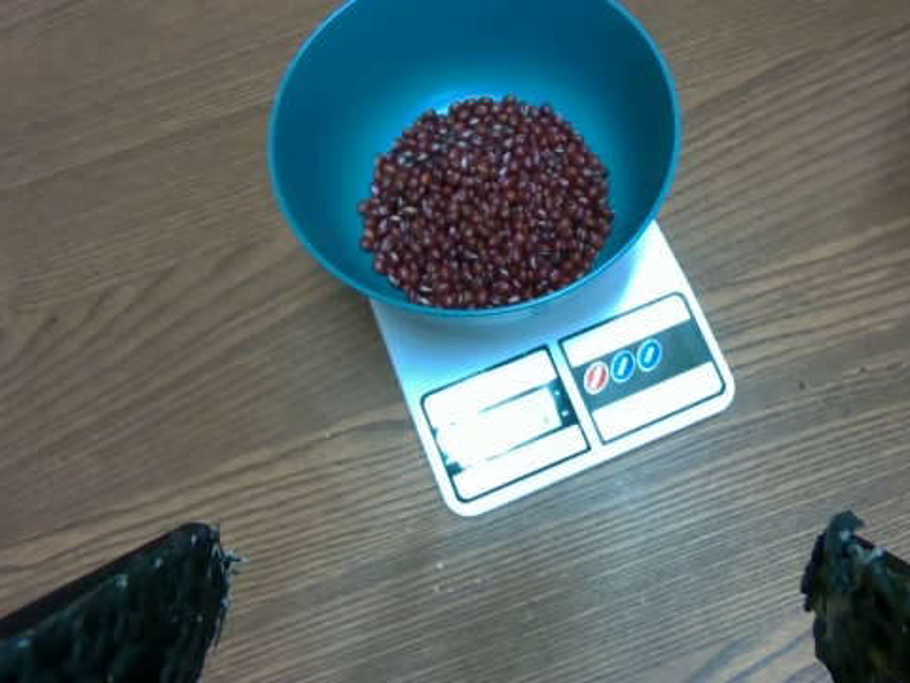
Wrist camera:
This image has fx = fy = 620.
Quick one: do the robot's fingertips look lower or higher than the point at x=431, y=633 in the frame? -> higher
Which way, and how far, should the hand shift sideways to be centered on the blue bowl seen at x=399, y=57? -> left by 0.061 m
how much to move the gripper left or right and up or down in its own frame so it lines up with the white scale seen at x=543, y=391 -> right by 0.009 m and down by 0.081 m
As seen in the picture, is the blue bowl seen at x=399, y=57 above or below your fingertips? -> above
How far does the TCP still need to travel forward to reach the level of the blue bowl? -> about 0.256 m
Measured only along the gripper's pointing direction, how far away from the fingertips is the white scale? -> about 0.189 m
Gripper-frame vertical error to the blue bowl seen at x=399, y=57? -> up by 0.066 m
